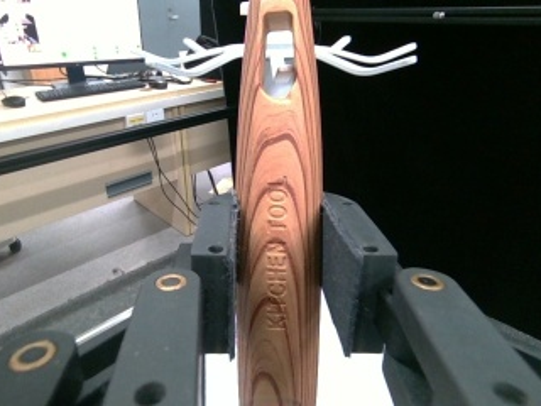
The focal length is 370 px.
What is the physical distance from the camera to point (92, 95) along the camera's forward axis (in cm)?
144.1

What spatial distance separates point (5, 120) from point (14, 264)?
2.648 ft

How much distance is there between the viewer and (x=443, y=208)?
3.756ft

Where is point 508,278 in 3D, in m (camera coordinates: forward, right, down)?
(1.091, 0.670, 0.214)

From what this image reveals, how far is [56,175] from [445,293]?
149.7 cm

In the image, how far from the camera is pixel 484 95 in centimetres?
96.6

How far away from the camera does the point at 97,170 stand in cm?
141.4

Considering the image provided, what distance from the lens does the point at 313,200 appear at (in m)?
0.101

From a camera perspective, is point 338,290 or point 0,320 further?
point 0,320

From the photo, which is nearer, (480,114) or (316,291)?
(316,291)

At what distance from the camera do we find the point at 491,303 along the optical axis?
114.5 cm

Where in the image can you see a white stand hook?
[376,63]

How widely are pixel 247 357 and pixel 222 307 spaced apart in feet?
0.118

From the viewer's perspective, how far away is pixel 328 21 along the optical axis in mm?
1152

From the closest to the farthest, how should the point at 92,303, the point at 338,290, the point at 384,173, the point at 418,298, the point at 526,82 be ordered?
the point at 418,298
the point at 338,290
the point at 526,82
the point at 384,173
the point at 92,303

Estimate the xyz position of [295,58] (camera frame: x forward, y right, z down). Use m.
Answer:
(0.097, 0.006, -0.038)

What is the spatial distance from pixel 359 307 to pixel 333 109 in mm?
1258

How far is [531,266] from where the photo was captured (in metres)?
1.042
